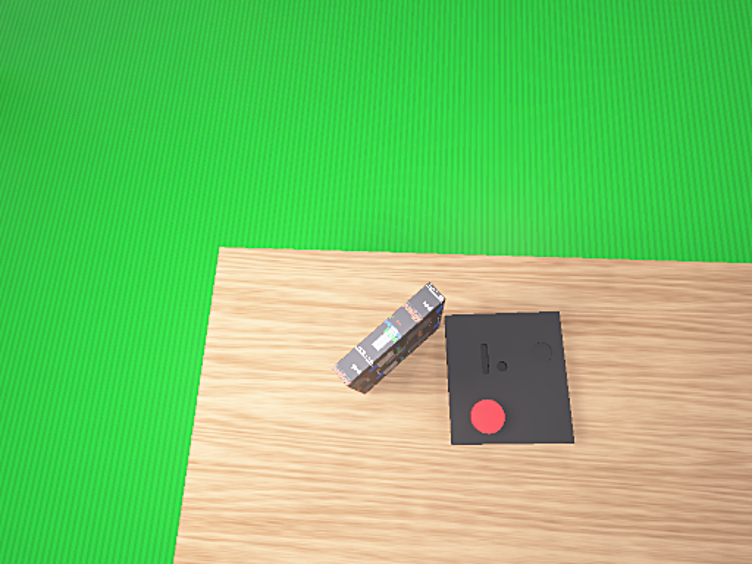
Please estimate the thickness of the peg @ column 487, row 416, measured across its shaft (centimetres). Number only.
5
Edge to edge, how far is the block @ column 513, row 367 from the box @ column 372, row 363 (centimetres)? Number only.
1
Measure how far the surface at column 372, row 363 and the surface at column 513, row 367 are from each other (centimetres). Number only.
31
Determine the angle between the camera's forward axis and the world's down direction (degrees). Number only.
16
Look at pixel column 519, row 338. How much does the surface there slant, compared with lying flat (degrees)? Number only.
0
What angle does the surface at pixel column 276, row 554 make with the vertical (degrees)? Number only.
90
